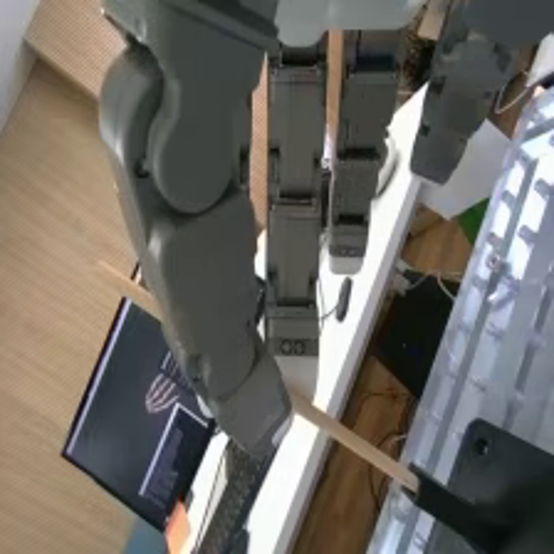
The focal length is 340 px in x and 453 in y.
Depth-wise, the light wooden chopstick seen at x=359, y=446 or pixel x=48, y=399: which comes first? -> the light wooden chopstick seen at x=359, y=446
camera distance: pixel x=40, y=231 less than the black fixture seen at x=498, y=485? (yes/no) -> no
What distance is pixel x=21, y=362 from the camera at? -> 2.30 m
What depth does the camera see pixel x=18, y=426 at? -> 2.28 m
Taking 0.3 m as the threshold, is pixel x=312, y=451 beyond it from the camera? (yes/no) -> yes
Please report the distance between the lens and pixel x=95, y=495. -> 2.34 m
dist the black fixture seen at x=498, y=485 to the light wooden chopstick seen at x=359, y=446? -> 0.06 m
Depth of pixel x=354, y=409 from the viewer? -> 1.78 m
